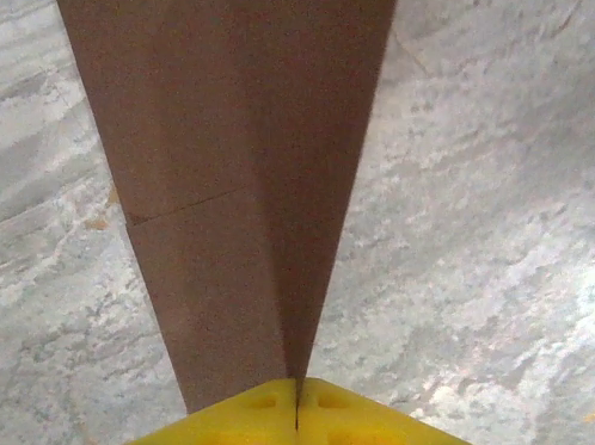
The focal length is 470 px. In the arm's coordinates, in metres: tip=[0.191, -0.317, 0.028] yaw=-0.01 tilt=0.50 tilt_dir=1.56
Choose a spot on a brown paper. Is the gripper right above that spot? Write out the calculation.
Brown paper: at (229, 57)
Where the gripper would land: (294, 389)
Error right in the picture ≈ -0.014 m
Error up in the picture ≈ 0.075 m
Picture right, in the arm's axes = (cos(yaw), sin(yaw)) = (cos(-0.01), sin(-0.01)) = (1.000, -0.010)
Picture up, in the arm's axes = (-sin(yaw), cos(yaw)) = (0.010, 1.000)
Move = error right · picture right + error up · picture up = -0.014 · (1.000, -0.010) + 0.075 · (0.010, 1.000) = (-0.013, 0.075) m
Target = tip + move = (0.191, -0.317) + (-0.013, 0.075) = (0.178, -0.242) m
Length of the move = √((-0.013)² + 0.075²) = 0.076 m
Lined up (within 0.02 m)? 0.076 ≥ 0.02, so no
